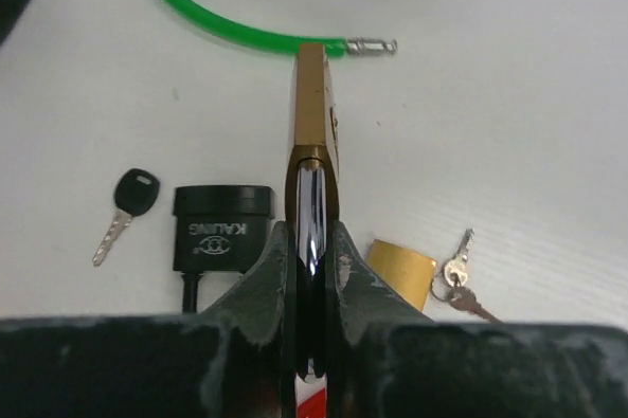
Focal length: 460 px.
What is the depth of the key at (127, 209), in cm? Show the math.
Actual size ≈ 6.3 cm
Edges: (100, 265), (146, 171)
Size in the image = √((146 − 100)² + (265 − 171)²) = 105 px
Depth = focal length × actual size / size in the image = 460 × 6.3 / 105 = 27.6 cm
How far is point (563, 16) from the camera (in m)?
0.301
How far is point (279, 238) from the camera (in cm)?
12.3
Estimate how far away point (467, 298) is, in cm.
25.2
